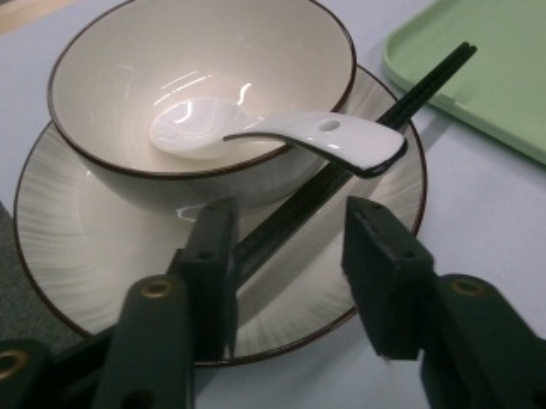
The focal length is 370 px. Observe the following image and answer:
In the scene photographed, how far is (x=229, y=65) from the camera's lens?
0.18m

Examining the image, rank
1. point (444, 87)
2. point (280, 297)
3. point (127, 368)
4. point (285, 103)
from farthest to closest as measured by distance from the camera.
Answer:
point (444, 87) → point (285, 103) → point (280, 297) → point (127, 368)

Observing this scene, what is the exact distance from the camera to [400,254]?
0.07 meters

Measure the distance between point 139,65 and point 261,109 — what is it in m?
0.06

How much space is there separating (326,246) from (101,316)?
0.321 ft

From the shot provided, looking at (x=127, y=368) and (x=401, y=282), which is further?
(x=401, y=282)

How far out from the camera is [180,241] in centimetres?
17.2

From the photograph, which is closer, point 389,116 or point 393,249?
point 393,249

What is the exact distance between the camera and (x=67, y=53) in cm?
14.6

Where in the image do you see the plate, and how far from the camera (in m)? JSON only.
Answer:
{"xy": [91, 256], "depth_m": 0.164}

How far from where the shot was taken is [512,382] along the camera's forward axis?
51mm

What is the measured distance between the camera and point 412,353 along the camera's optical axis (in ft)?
0.26

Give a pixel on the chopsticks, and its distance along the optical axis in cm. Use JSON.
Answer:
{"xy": [318, 193], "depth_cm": 14.4}

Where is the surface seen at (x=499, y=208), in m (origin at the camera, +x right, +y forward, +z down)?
(0.110, 0.185, 0.002)

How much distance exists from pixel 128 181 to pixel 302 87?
0.300 ft

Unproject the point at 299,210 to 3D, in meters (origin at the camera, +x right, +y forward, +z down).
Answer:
(0.010, 0.141, 0.002)

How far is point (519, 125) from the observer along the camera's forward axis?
8.27 inches

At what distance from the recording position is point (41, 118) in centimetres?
22.6

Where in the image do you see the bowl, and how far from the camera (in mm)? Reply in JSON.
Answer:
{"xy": [151, 77], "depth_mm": 174}
